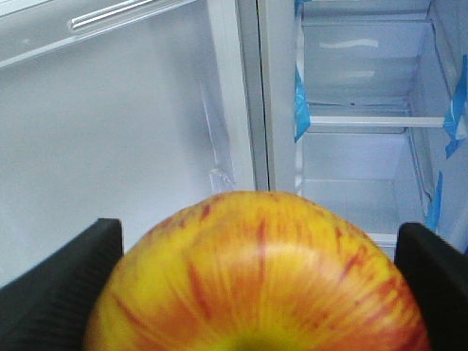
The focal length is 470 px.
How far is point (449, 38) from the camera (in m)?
0.91
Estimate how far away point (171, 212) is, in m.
0.60
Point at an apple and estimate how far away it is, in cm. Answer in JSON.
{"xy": [254, 286], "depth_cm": 8.3}
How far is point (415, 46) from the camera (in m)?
1.09
